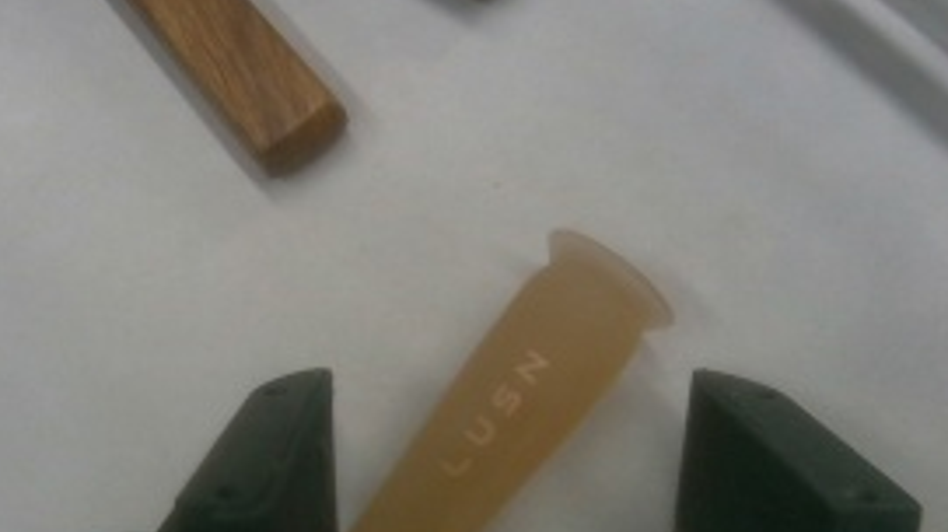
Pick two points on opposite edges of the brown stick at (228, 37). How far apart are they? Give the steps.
Actual size: about 1.4 cm
Endpoints: (187, 73), (256, 14)
Size in pixels = sqrt((256 - 187)^2 + (73 - 14)^2) = 91 px
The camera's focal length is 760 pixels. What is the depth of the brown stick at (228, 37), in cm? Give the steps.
Depth = focal length * actual size / size in pixels = 760 * 1.4 / 91 = 11.7 cm
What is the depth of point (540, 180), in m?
0.121
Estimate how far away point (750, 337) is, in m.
0.114
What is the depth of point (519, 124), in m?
0.123
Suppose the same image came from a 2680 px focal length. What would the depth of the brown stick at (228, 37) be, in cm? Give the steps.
Depth = focal length * actual size / size in pixels = 2680 * 1.4 / 91 = 41.2 cm
